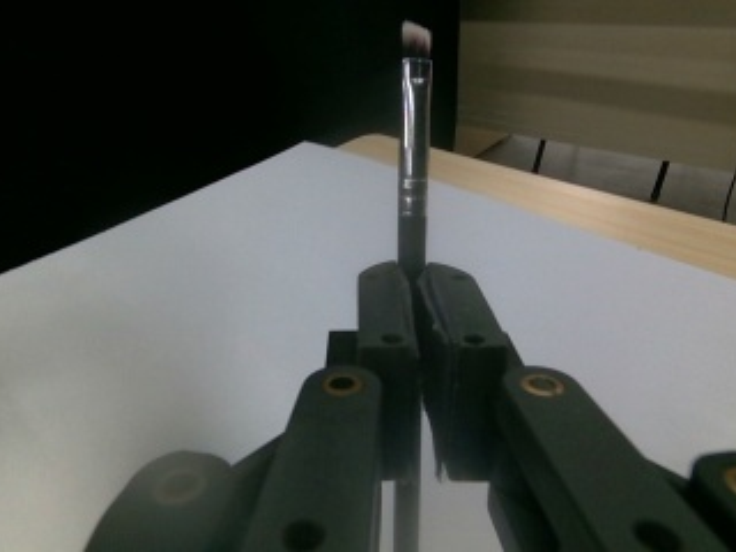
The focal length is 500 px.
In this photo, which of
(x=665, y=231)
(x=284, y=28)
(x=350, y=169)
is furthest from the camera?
(x=284, y=28)

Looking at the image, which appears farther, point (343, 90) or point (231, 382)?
point (343, 90)

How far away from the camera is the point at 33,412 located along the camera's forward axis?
297 millimetres

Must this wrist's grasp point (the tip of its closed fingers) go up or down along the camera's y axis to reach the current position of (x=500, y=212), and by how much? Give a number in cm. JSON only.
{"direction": "up", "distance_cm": 5.8}

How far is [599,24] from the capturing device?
1.272 m

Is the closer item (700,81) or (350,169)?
(350,169)

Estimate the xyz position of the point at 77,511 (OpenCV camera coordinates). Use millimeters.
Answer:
(-140, 114, 239)

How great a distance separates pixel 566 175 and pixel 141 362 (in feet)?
6.002

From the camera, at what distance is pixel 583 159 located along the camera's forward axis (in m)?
1.939

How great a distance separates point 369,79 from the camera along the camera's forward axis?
43.44 inches

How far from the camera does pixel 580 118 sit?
1429 millimetres

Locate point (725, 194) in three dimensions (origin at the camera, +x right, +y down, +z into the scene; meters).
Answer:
(1.067, -0.244, 1.480)

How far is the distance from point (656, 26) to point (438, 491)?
136.2cm

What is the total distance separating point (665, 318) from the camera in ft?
0.940

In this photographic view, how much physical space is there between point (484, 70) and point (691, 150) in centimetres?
63.7

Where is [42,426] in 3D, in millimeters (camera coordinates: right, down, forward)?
(-188, 87, 287)

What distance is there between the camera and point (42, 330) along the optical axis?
36.3 centimetres

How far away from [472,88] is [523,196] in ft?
4.242

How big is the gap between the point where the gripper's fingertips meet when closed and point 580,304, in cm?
22.9

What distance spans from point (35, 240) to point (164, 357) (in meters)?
0.534

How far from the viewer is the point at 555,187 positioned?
477 millimetres

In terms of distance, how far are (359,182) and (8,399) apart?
32.6 centimetres

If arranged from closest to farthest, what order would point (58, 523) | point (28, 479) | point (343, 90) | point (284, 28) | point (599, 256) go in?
point (58, 523)
point (28, 479)
point (599, 256)
point (284, 28)
point (343, 90)

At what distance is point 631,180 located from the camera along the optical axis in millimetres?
1770

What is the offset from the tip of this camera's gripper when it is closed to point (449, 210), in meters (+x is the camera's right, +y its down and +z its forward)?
(0.060, -0.061, 0.307)

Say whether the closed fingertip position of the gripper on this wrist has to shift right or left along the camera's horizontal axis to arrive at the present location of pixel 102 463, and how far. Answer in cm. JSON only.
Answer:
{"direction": "left", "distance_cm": 14.8}

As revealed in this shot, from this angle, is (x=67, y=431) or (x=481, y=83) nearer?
(x=67, y=431)
